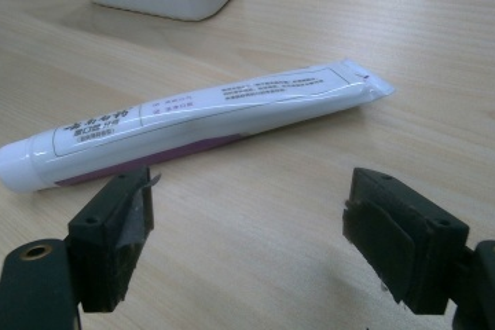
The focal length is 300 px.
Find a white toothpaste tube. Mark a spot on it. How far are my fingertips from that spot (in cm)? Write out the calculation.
Where the fingertips would meet: pixel (245, 187), depth ≈ 11.2 cm
White toothpaste tube: pixel (175, 127), depth ≈ 14.6 cm
Ahead = object depth − fingertip depth = 14.6 − 11.2 = 3.4 cm
Right of the fingertips ≈ -3.2 cm
Down from the fingertips ≈ -2.7 cm
Straight-line distance = √(ahead² + right² + down²) = √(3.4² + (-3.2)² + (-2.7)²) = 5.4 cm
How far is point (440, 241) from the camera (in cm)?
6.3
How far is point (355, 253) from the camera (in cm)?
12.6
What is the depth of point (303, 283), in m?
0.123
